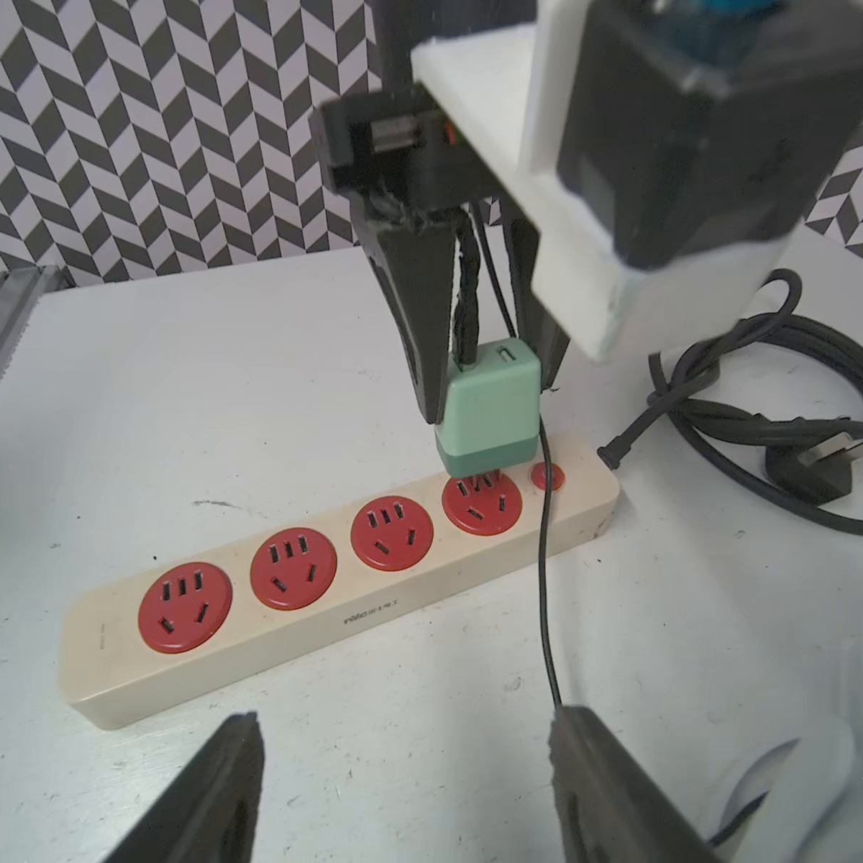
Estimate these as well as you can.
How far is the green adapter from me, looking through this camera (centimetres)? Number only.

19.5

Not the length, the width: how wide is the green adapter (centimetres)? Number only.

3.8

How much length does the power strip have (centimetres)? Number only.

21.8

